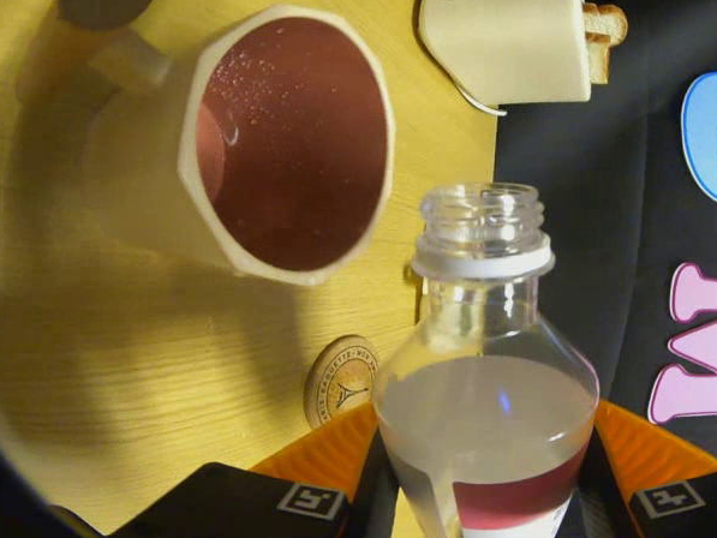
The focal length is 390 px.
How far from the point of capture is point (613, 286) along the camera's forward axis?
541 mm

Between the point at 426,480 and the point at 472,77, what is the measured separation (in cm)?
41.4

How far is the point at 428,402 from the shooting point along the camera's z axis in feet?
0.30

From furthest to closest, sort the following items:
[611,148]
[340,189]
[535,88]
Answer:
[611,148] → [535,88] → [340,189]

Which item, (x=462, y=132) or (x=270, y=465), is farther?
(x=462, y=132)

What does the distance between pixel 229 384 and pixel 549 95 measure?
1.470ft

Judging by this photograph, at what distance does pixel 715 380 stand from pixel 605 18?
0.69m

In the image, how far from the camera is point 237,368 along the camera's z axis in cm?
20.3

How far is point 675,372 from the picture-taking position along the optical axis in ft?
1.61

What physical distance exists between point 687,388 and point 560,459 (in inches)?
26.45

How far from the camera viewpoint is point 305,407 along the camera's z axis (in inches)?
9.44

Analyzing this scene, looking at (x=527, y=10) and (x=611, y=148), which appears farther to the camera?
(x=611, y=148)

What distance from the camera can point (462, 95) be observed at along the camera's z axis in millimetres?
421

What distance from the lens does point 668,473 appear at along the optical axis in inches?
2.50

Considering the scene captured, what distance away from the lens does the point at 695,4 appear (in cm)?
35.7

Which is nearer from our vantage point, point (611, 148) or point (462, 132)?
point (462, 132)

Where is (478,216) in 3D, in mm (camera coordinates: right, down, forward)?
(26, -13, 84)

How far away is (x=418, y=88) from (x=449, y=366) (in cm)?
32.9

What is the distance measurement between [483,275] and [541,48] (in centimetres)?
31.9

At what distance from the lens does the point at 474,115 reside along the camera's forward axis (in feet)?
1.51

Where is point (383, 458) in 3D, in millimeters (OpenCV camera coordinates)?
(3, 65, 107)

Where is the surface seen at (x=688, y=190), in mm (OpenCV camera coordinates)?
(513, -139, 449)

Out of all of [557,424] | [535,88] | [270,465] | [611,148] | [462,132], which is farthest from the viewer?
[611,148]
